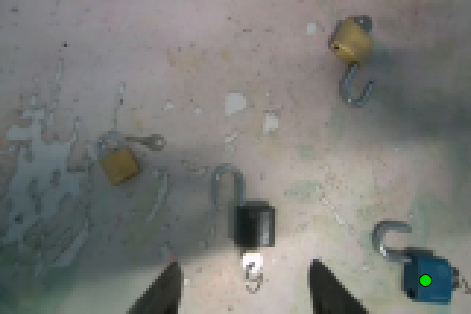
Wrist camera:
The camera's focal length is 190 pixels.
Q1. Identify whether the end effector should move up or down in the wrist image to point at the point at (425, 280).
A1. down

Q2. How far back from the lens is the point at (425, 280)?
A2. 7 inches

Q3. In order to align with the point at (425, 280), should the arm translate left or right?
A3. right

